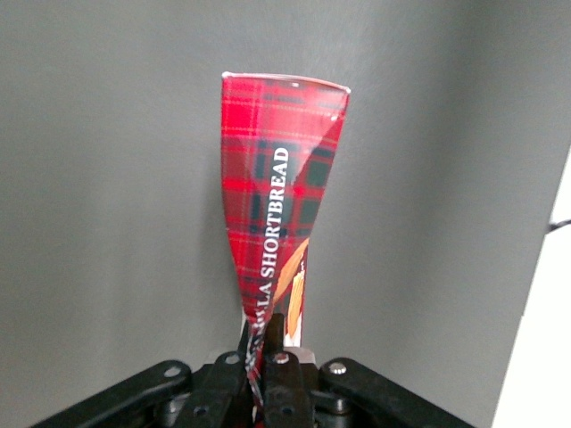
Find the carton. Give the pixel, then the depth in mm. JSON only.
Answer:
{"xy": [277, 204], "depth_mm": 112}

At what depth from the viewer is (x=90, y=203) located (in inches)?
11.27

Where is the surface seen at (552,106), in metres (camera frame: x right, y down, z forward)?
(0.233, -0.099, 0.303)

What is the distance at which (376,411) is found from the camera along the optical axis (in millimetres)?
90

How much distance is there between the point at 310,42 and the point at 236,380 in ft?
0.862

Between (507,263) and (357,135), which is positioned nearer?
(357,135)

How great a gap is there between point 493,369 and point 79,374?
39.0 centimetres

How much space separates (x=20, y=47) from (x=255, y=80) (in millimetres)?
267

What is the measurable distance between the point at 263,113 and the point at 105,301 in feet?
0.875

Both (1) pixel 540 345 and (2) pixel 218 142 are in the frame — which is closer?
(2) pixel 218 142

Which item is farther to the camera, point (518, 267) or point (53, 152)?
point (518, 267)

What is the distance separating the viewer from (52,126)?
27.5cm

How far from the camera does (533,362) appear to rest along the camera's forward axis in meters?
0.340

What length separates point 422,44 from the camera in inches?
11.29

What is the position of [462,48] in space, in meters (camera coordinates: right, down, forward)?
(0.147, -0.143, 0.290)

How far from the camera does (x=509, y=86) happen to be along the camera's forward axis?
297 mm

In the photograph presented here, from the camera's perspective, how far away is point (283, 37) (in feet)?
0.912

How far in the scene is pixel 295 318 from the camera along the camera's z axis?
0.173 meters
